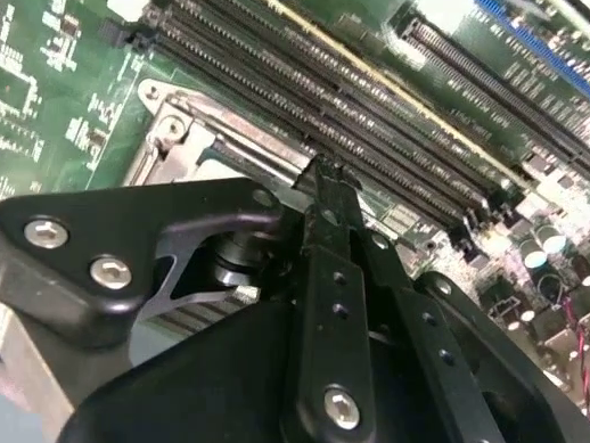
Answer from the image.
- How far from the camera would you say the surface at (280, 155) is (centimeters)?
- 16.8 cm.
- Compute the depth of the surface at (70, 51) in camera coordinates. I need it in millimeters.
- 152 mm.
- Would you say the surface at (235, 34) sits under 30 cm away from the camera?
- Yes.
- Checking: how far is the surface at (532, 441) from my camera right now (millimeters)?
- 86 mm.
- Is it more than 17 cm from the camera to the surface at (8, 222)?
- No.
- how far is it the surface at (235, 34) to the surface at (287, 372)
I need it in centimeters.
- 11.2 cm.
